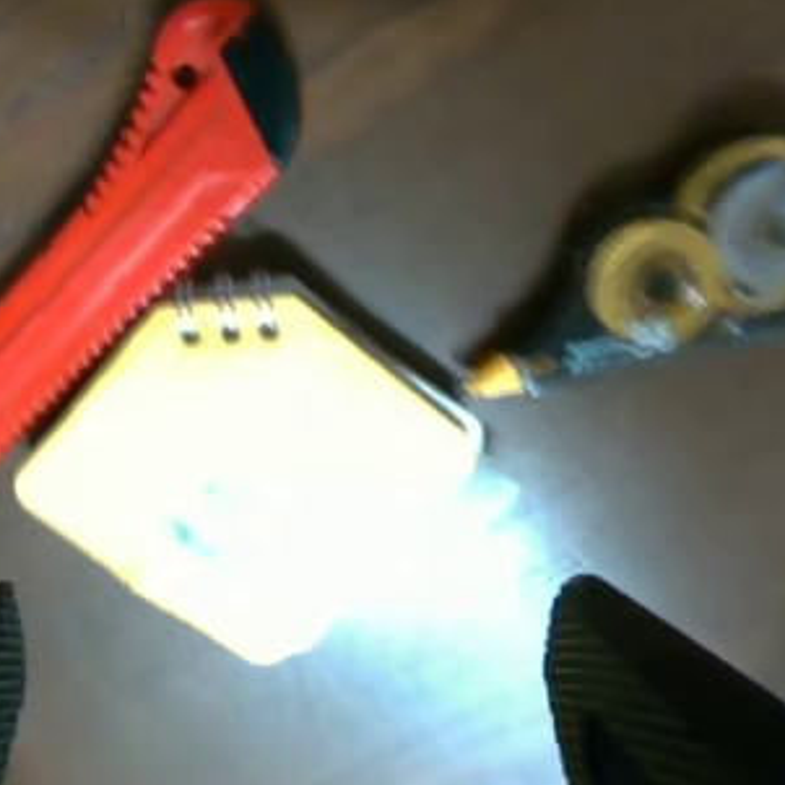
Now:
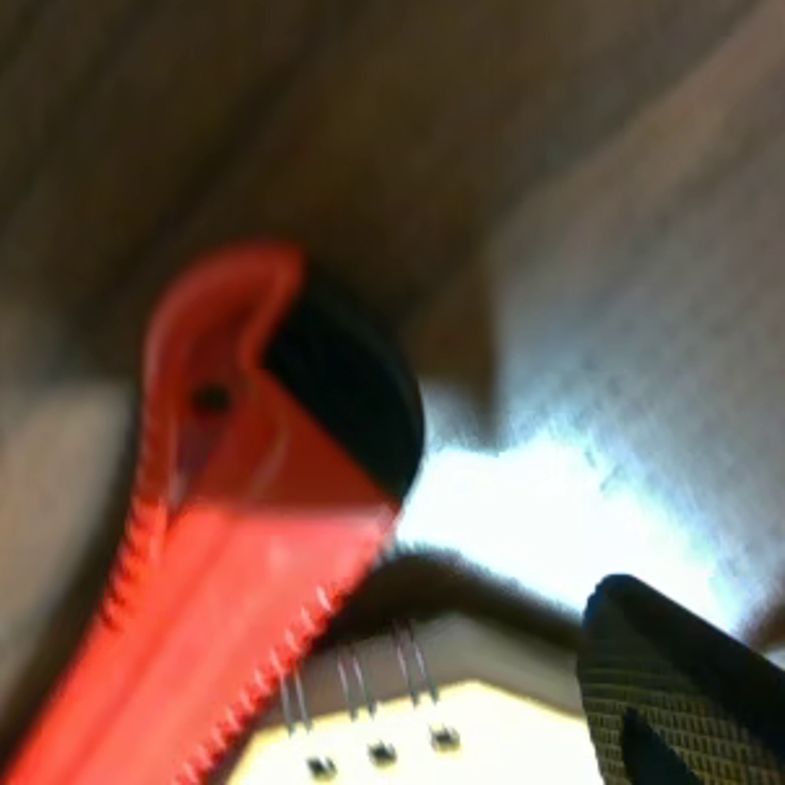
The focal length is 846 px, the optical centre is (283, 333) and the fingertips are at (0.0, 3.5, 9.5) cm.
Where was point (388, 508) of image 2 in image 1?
[274, 173]
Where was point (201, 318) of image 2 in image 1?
[193, 27]
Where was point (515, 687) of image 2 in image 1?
[318, 310]
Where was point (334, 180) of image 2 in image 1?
out of view
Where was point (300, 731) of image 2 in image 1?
[184, 312]
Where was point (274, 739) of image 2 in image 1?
[168, 312]
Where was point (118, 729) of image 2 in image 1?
[76, 280]
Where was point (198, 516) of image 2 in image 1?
[161, 149]
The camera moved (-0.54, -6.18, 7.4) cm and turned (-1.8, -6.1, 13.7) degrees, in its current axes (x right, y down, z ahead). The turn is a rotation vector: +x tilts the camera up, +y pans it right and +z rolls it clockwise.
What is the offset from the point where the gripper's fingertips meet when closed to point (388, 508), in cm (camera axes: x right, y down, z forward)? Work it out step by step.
In image 1: (274, 173)
Lens distortion: small
Without the rotation = (274, 173) rotated by (1.8, 6.1, -13.7) degrees = (322, 141)
Disparity in y = 141 - 508 = -367 px
Pixels from centre = 141 - 333 = -192 px
Depth = (focal length × move down - pixels from centre × move ahead) / disparity = (846 × (-6.18) - (-192) × 7.4) / (-367) = (-5228.28 - (-1420.8)) / (-367) = -3807.48 / (-367) = 10.4 cm
Right of the camera = (x - centre x) × depth / focal length = (388 - 283) × 10.4 / 846 = 1.3 cm
Down from the camera = (y - centre y) × depth / focal length = (508 - 333) × 10.4 / 846 = 2.2 cm
Offset = (right, down, depth) - fingertips = (1.3, 2.2, 10.4) - (0.0, 3.5, 9.5) = (1.3, -1.3, 0.9) cm
Between the fingers? maybe
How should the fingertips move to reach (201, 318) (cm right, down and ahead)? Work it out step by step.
In image 1: (193, 27)
Lens distortion: small
Without the rotation = (193, 27) rotated by (1.8, 6.1, -13.7) degrees = (209, 20)
Disparity in y = 20 - 318 = -298 px
Pixels from centre = 20 - 333 = -313 px
Depth = (focal length × move down - pixels from centre × move ahead) / disparity = (846 × (-6.18) - (-313) × 7.4) / (-298) = (-5228.28 - (-2316.2)) / (-298) = -2912.08 / (-298) = 9.8 cm
Right of the camera = (x - centre x) × depth / focal length = (201 - 283) × 9.8 / 846 = -0.9 cm
Down from the camera = (y - centre y) × depth / focal length = (318 - 333) × 9.8 / 846 = -0.2 cm
Offset = (right, down, depth) - fingertips = (-0.9, -0.2, 9.8) - (0.0, 3.5, 9.5) = (-0.9, -3.7, 0.3) cm
Between the fingers? no
